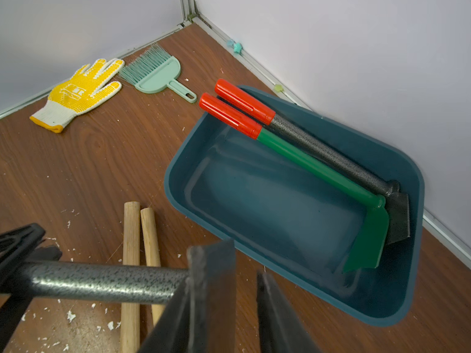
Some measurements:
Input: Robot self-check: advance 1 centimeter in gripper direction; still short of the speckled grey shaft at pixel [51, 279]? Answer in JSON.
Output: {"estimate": true}
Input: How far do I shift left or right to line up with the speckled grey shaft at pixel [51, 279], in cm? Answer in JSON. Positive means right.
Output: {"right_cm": -11.3}
